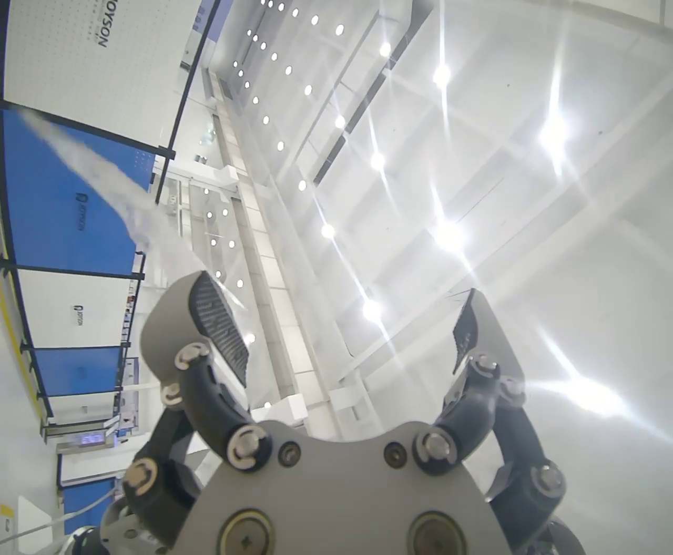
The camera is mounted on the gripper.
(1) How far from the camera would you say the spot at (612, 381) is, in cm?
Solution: about 254.3 cm
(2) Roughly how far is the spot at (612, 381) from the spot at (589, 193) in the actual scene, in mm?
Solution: about 2137 mm
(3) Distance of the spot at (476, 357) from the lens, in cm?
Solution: about 8.7 cm
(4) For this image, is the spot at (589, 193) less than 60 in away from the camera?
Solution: no
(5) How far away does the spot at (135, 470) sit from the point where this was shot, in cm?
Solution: about 6.5 cm
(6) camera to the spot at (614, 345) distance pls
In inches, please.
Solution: about 99.7 in
